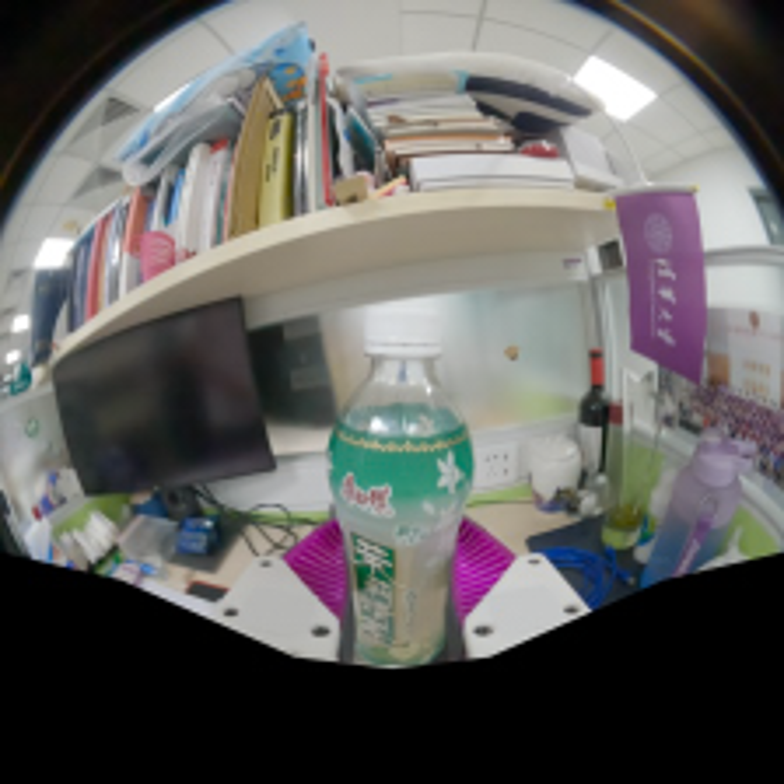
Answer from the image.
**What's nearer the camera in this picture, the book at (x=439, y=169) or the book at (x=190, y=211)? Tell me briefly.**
The book at (x=439, y=169) is closest.

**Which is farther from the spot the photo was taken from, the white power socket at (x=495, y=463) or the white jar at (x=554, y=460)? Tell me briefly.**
The white power socket lies farther out.

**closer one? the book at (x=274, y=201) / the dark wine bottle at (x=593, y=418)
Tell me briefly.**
The book, I think.

